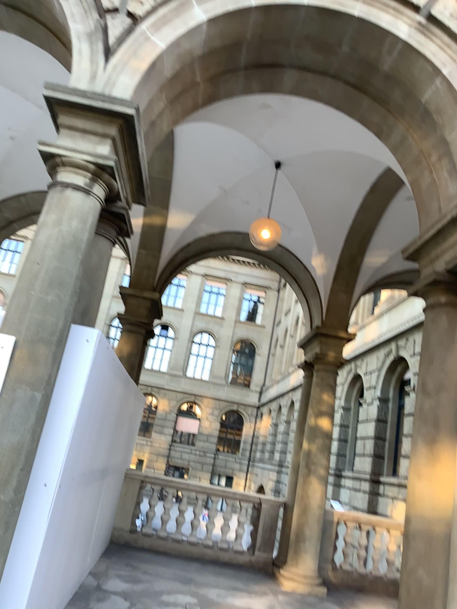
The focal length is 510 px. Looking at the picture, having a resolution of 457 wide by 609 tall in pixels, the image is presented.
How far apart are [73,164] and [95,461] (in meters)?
2.64

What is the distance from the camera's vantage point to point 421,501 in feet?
11.9

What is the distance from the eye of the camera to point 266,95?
481cm

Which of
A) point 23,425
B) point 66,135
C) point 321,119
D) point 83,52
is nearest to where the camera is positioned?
point 23,425

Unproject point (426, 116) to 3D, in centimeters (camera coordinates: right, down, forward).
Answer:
(163, -149, 414)

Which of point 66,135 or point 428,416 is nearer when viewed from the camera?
point 66,135

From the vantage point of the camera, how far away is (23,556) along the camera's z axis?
2980 mm

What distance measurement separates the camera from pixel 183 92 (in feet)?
14.1

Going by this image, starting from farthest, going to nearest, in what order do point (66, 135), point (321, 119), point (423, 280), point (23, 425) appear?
point (321, 119) → point (423, 280) → point (66, 135) → point (23, 425)

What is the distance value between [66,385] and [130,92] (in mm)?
2036

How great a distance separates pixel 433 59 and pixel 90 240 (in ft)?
9.48

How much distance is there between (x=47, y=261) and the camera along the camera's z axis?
3.11 metres

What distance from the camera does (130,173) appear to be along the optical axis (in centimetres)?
380

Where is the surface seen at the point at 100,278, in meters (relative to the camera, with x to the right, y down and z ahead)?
(-0.98, -0.15, 3.90)

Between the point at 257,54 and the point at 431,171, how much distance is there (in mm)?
1780

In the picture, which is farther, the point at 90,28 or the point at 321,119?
the point at 321,119

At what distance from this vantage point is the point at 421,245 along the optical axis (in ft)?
14.4

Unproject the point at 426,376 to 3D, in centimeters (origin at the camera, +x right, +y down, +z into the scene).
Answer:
(153, 60, 390)

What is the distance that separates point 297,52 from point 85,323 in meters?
2.84

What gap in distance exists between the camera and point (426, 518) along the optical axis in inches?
140

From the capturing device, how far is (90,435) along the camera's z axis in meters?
3.97

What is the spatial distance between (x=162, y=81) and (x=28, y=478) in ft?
9.60
